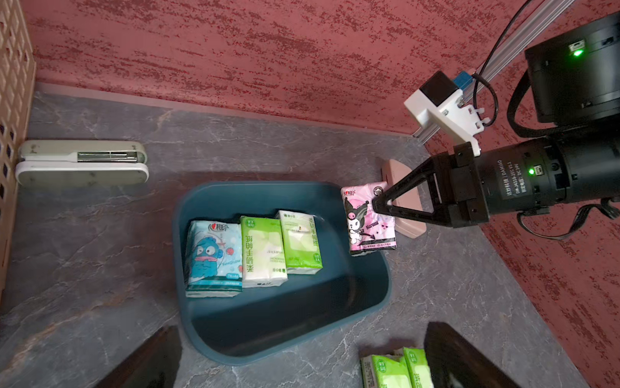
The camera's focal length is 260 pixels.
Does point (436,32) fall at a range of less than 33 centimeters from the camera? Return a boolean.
false

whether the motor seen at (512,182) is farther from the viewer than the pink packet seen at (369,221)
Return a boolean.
false

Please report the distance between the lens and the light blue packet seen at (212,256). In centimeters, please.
26.0 centimeters

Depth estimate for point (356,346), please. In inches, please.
12.8 inches

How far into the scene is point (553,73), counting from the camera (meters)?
0.200 meters

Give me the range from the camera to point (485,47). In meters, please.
0.621 meters

